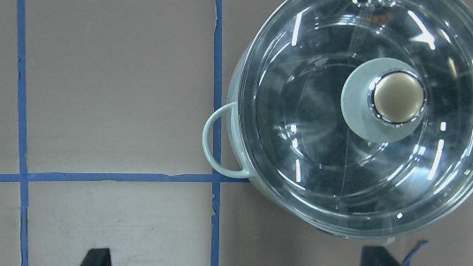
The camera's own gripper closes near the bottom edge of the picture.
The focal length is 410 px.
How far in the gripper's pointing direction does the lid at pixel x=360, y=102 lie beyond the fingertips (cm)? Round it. approximately 18 centimeters
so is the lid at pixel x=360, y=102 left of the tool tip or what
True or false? false
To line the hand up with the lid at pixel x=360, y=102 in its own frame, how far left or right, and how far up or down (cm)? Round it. right 11 centimeters, up 5 centimeters
